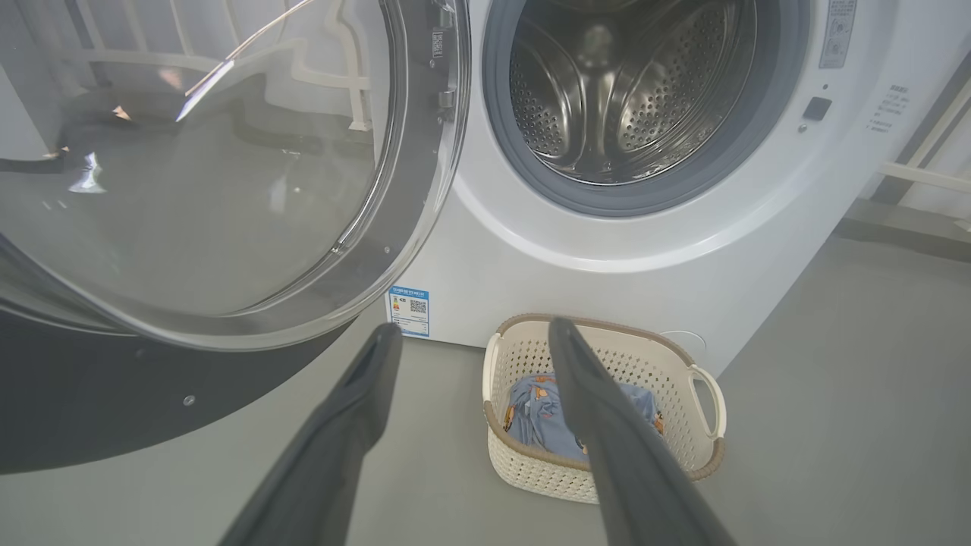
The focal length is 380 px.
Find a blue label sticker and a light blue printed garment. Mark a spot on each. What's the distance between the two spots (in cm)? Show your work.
Blue label sticker: pixel (406, 298), depth ≈ 59.6 cm
Light blue printed garment: pixel (534, 414), depth ≈ 51.4 cm
Gap across the image ≈ 24.4 cm
Depth gap = 59.6 - 51.4 = 8.2 cm
Total distance = sqrt(gap across the image^2 + depth gap^2) = sqrt(24.4^2 + 8.2^2) = 25.7 cm
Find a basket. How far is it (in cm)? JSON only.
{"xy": [645, 361], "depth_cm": 56.2}
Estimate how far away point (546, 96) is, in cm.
67.7
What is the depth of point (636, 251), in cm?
51.0
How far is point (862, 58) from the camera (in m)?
0.34
